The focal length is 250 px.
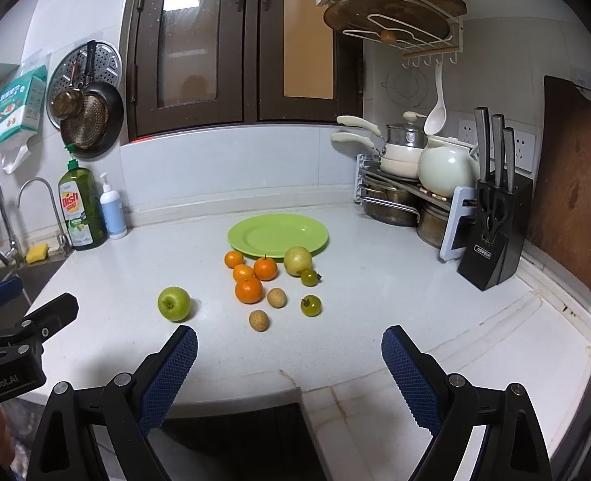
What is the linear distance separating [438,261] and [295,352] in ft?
1.260

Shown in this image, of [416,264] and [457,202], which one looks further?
[416,264]

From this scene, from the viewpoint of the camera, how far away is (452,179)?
1.408 ft

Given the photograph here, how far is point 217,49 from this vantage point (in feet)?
1.856

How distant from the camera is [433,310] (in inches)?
13.54

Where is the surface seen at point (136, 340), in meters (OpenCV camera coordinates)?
(-0.222, 0.136, 0.273)

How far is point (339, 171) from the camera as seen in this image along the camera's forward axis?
0.770 meters

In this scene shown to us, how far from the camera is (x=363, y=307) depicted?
0.357 m

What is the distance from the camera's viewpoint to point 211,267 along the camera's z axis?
452 mm

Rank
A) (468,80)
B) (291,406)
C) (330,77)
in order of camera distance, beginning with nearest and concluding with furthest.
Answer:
(291,406) < (468,80) < (330,77)

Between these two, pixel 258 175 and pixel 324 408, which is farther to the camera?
pixel 258 175

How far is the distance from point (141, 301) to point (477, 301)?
23.33 inches

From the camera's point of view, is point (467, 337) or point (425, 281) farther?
point (425, 281)

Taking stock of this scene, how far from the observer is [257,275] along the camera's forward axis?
1.339ft

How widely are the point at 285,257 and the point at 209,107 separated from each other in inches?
20.97

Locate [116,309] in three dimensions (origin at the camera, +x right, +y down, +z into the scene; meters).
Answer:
(-0.299, 0.110, 0.323)

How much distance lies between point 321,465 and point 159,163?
0.738 m

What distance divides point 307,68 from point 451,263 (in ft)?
2.308

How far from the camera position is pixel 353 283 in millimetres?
413

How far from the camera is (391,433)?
0.583 feet

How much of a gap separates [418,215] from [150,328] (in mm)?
624

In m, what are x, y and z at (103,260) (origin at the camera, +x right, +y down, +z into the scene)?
(-0.459, 0.040, 0.463)

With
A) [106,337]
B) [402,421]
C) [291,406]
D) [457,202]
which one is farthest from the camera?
[457,202]
